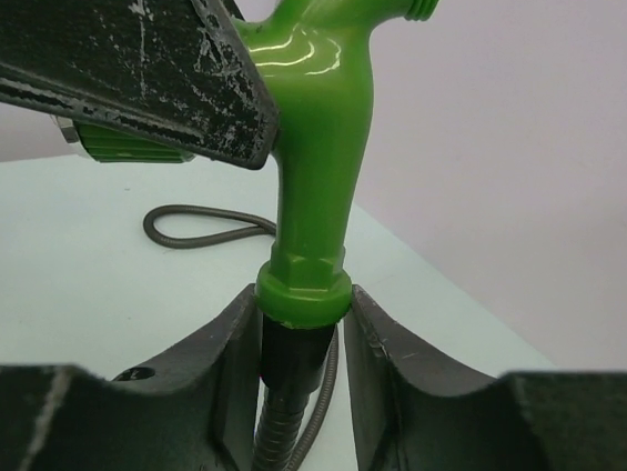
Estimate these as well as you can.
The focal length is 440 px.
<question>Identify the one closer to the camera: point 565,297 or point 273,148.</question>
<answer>Point 273,148</answer>
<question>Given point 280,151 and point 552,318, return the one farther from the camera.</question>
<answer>Point 552,318</answer>
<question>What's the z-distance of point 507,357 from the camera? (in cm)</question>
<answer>62.9 centimetres</answer>
